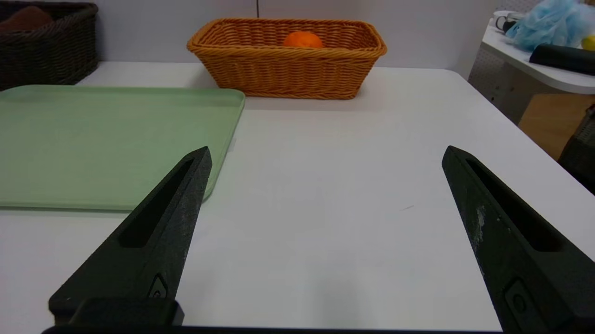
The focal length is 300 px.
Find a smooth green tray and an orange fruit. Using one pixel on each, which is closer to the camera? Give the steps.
Smooth green tray: at (95, 140), depth ≈ 37.7 cm
Orange fruit: at (300, 38), depth ≈ 48.1 cm
Compare the depths: 37.7 < 48.1
Closer to the camera: smooth green tray
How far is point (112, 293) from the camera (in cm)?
6.0
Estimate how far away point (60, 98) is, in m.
0.468
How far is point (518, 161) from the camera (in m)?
0.363
